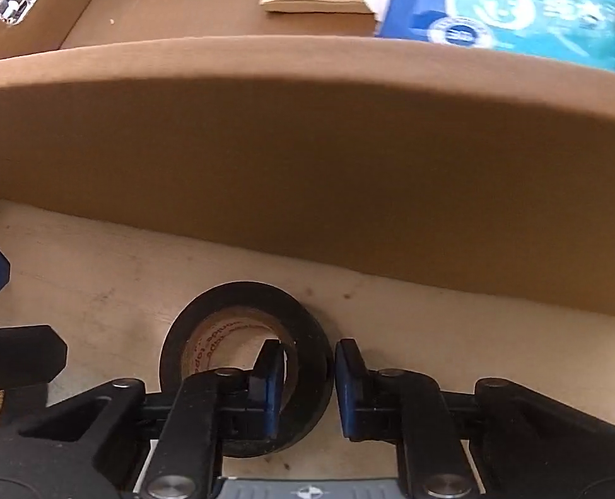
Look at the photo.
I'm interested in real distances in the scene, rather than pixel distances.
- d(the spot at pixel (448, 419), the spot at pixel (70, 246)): 20.6 cm
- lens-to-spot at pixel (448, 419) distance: 7.7 cm
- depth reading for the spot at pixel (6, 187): 21.1 cm
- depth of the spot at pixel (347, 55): 7.5 cm
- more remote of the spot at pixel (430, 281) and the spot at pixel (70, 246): the spot at pixel (70, 246)
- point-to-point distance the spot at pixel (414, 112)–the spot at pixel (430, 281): 9.4 cm
